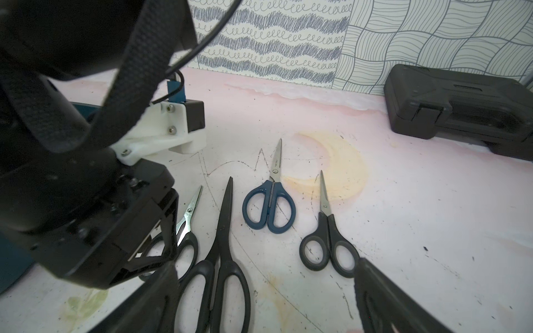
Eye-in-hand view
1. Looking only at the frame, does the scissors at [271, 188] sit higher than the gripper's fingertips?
yes
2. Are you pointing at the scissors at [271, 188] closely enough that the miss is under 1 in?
no
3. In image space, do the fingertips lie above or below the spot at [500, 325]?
above
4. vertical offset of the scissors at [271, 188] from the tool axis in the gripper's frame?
down: 0.06 m
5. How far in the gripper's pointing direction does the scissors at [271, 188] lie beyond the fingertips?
roughly 0.16 m
